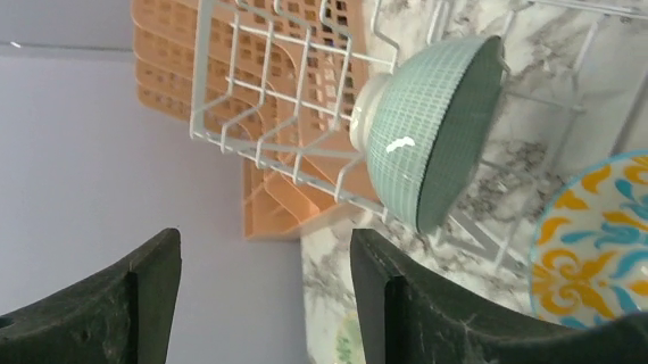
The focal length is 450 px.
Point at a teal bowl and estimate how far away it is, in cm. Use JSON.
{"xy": [422, 117], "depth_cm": 20.5}
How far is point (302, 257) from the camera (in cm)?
74.3
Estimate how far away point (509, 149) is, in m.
0.315
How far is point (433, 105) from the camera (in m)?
0.203
